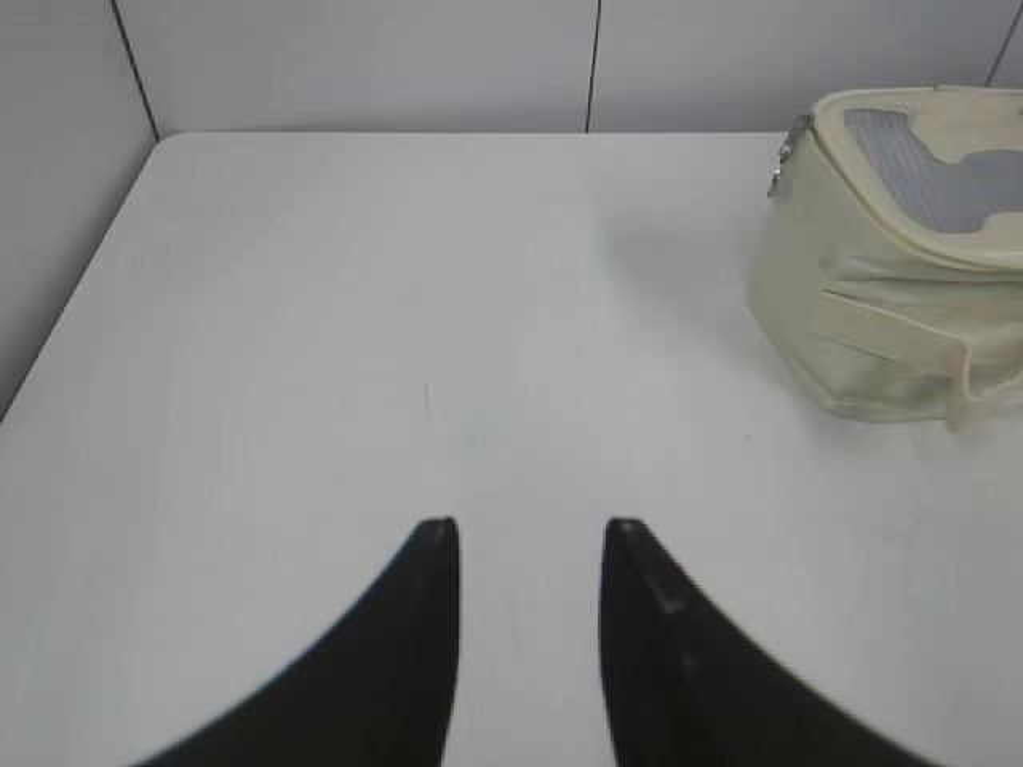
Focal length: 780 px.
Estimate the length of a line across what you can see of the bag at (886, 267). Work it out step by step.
Actual span ≈ 15.4 cm
Edge pixels: (886, 90), (886, 421)
Span in pixels = 421 - 90 = 331 px
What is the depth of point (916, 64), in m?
0.598
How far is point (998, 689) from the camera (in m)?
0.295
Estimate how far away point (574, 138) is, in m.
0.569
